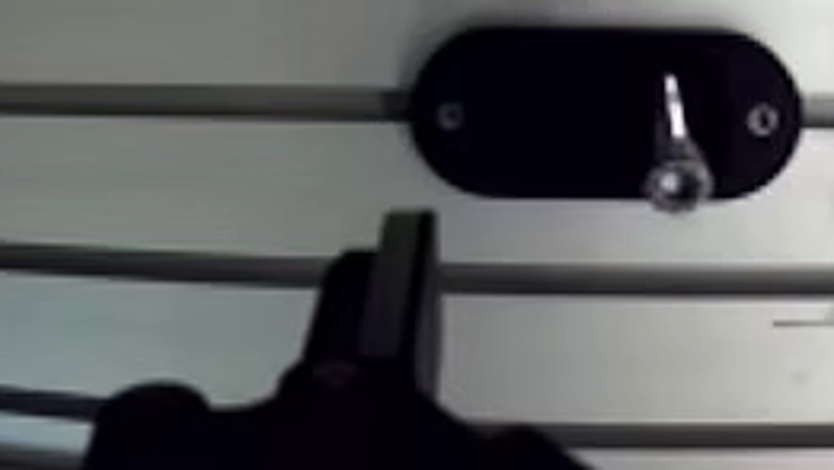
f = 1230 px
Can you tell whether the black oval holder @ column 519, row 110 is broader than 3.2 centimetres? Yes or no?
Yes
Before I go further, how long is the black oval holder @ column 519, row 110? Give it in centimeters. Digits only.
10.7
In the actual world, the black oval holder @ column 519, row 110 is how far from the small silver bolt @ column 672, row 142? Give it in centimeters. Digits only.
4.9
